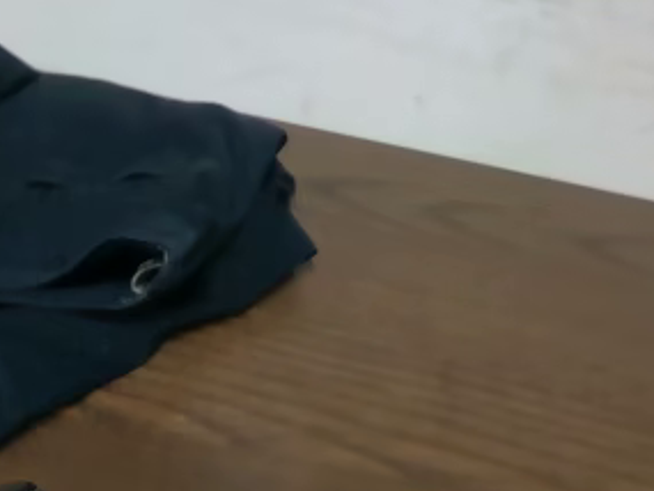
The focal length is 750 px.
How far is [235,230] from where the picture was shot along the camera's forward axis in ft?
1.326

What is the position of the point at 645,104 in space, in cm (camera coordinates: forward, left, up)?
(57.2, -25.5, 11.3)

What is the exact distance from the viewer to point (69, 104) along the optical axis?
483 mm

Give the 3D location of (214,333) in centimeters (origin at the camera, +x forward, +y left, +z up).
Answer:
(38.3, 5.5, -4.5)

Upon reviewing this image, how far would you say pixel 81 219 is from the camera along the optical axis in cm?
37.2

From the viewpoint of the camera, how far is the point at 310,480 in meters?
0.311

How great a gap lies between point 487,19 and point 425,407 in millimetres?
329

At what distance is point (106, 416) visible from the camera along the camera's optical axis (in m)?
0.326

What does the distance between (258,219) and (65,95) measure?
0.166m

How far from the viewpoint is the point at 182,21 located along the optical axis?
23.48 inches

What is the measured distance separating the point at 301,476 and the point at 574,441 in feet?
0.448

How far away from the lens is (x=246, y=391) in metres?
0.351

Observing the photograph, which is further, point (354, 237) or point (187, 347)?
point (354, 237)

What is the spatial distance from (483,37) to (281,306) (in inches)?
11.27

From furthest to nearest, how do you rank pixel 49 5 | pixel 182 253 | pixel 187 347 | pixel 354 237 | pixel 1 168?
1. pixel 49 5
2. pixel 354 237
3. pixel 1 168
4. pixel 187 347
5. pixel 182 253

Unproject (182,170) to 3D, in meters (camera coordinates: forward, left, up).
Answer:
(0.405, 0.075, 0.039)

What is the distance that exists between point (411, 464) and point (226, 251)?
0.482ft

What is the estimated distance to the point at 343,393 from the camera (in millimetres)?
358

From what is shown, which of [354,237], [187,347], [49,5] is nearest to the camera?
[187,347]

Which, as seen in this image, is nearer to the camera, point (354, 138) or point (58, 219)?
point (58, 219)

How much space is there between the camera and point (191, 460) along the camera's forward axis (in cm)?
31.3

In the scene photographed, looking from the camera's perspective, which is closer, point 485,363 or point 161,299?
point 161,299

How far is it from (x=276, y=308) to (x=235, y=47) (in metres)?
0.274
